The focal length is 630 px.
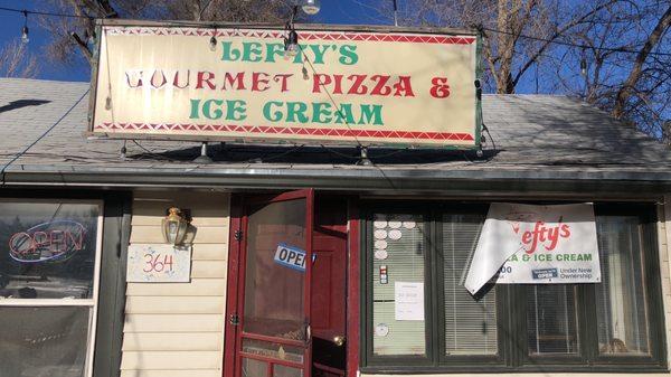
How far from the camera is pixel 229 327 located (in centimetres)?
585

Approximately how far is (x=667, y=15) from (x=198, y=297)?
11742 mm

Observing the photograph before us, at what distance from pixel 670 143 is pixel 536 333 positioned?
27.5 feet

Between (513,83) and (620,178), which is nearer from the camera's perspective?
(620,178)

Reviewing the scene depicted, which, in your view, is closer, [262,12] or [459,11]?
[459,11]

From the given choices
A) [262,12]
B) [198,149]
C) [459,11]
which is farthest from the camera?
[262,12]

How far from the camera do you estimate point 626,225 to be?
612 cm

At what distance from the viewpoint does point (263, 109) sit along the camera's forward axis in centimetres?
595

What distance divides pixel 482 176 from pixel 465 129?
30.3 inches

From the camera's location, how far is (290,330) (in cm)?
543

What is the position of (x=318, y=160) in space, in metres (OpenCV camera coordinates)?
(-0.17, -0.27, 6.02)

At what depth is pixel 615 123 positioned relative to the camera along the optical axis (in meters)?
7.59

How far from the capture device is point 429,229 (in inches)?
238

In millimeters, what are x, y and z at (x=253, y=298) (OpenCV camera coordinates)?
(-765, 1021, 5828)

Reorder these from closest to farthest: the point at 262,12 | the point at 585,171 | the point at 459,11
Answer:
the point at 585,171
the point at 459,11
the point at 262,12

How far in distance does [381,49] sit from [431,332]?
9.04ft

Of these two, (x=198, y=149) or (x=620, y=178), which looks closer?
(x=620, y=178)

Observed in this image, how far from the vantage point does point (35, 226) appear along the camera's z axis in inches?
231

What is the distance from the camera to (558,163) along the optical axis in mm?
5770

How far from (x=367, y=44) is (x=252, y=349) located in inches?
122

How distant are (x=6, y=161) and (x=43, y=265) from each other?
103 cm

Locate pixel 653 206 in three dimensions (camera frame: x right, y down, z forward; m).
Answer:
(3.09, 0.17, 6.08)

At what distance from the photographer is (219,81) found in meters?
6.02
